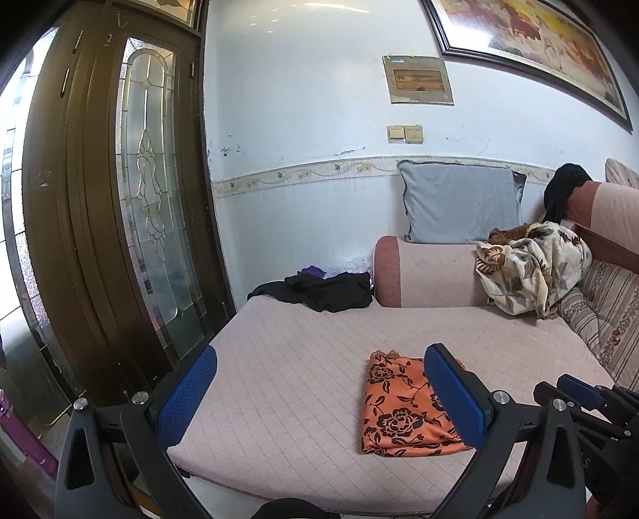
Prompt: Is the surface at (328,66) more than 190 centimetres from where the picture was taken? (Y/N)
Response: N

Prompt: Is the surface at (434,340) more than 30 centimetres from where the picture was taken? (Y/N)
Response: Y

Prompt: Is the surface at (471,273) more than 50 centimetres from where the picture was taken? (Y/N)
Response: Y

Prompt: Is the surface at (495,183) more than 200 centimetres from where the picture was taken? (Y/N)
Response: N

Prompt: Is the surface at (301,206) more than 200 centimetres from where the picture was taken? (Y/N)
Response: N

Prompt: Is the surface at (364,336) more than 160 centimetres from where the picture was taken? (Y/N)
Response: N

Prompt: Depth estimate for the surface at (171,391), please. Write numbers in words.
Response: seven centimetres

